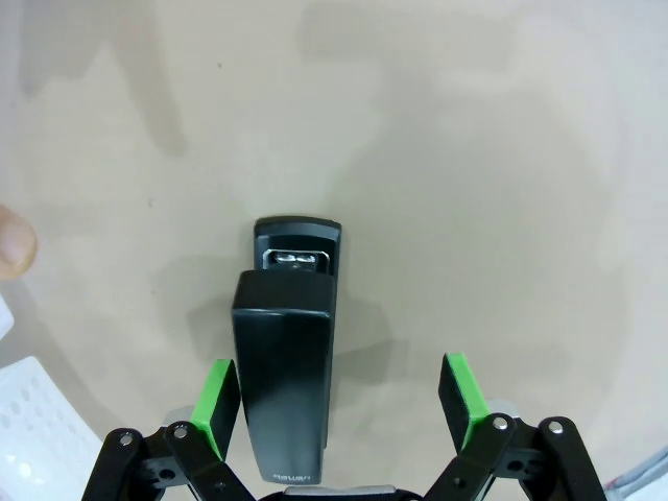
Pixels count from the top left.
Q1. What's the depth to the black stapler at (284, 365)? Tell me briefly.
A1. Depth: 10.7 centimetres.

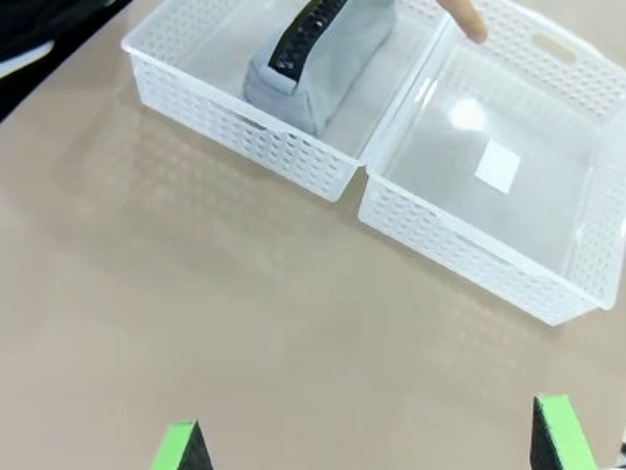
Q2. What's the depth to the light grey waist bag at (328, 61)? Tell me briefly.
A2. Depth: 48.6 centimetres.

